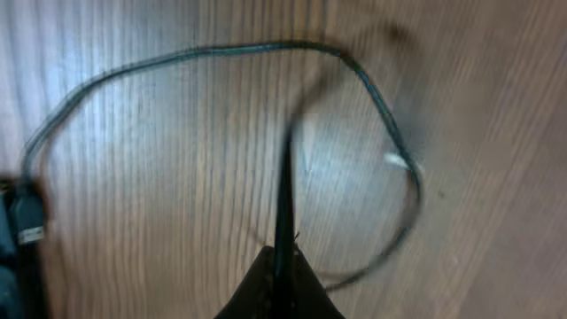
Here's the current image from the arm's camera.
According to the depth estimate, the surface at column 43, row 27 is 174 millimeters from the camera.
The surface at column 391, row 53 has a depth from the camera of 183 millimeters.
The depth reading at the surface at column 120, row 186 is 211 millimeters.
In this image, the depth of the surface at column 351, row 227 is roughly 228 millimeters.
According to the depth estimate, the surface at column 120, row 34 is 176 millimeters from the camera.
